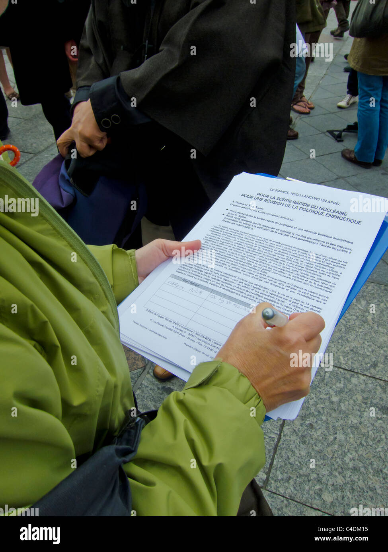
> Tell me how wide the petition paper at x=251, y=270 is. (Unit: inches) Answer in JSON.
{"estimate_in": 9.0}
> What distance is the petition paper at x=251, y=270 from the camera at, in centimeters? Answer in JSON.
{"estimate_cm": 52.1}
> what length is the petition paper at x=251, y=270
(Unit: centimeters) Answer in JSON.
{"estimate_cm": 33.8}
